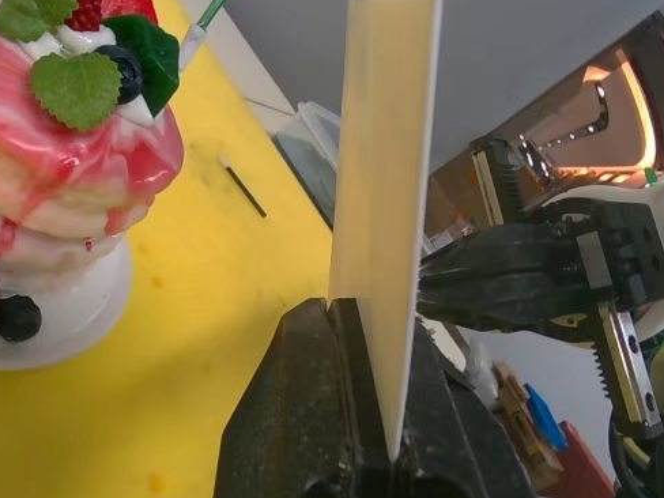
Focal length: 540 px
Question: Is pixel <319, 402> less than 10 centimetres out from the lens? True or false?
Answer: true

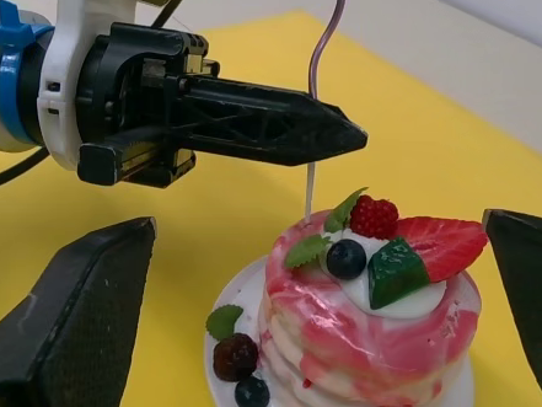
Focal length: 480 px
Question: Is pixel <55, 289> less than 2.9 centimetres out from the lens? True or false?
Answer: false

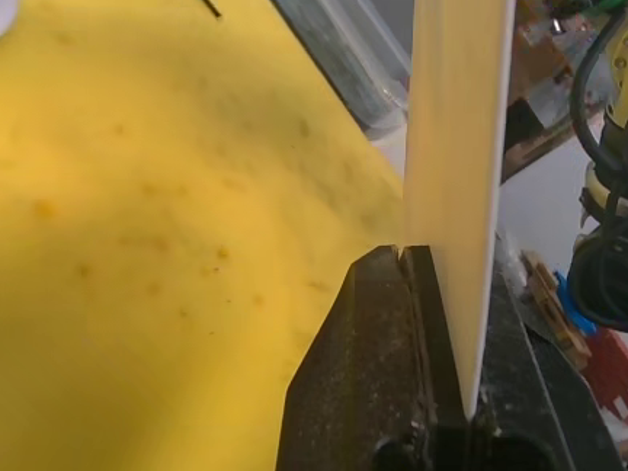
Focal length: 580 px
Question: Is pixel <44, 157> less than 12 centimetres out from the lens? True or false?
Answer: false

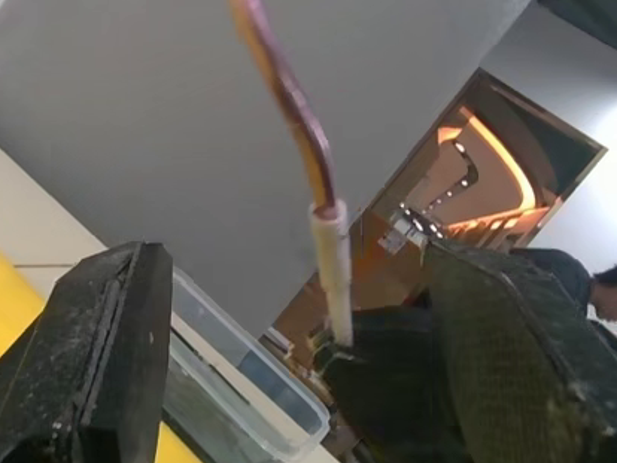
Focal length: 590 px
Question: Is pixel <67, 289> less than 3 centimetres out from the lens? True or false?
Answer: false

